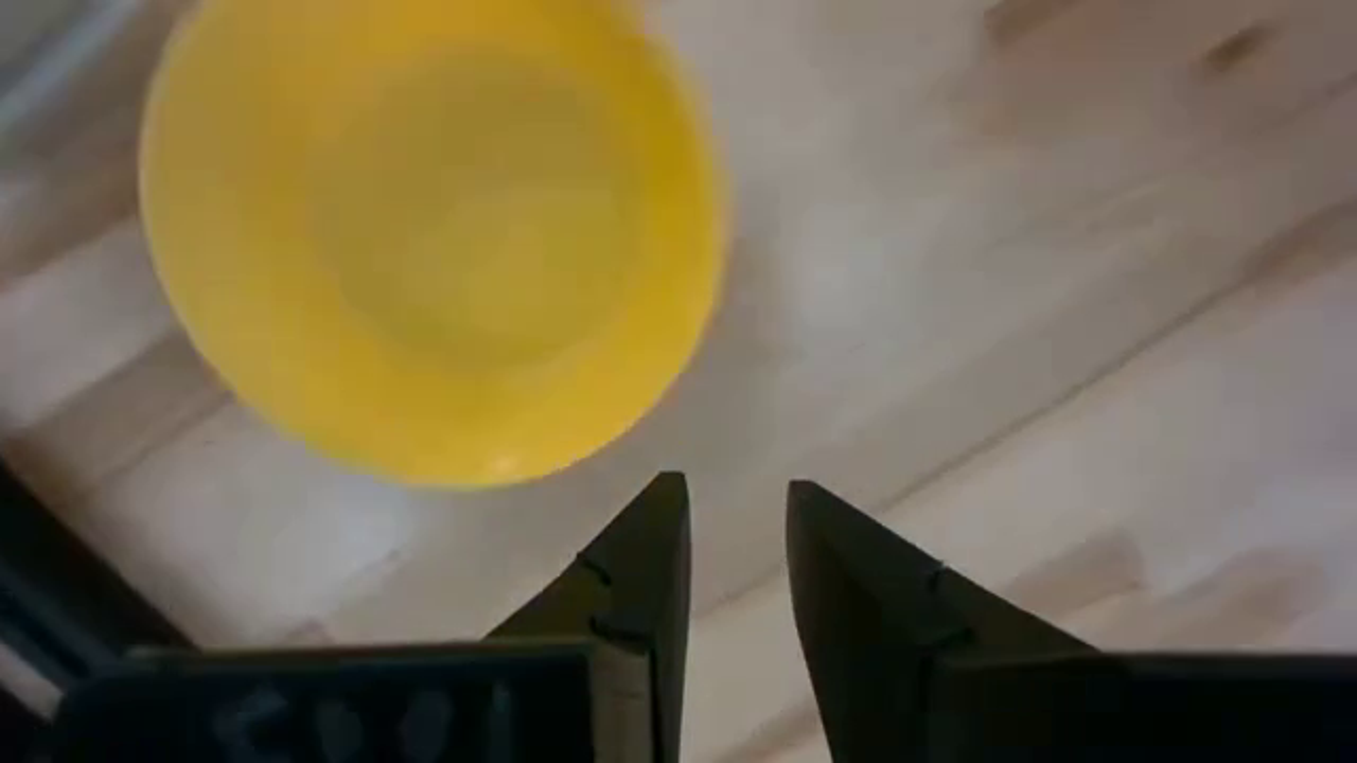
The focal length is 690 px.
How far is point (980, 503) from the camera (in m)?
0.232
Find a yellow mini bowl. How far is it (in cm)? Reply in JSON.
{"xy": [435, 236], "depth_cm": 18.0}
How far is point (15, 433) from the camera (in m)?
0.193
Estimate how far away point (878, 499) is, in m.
0.227
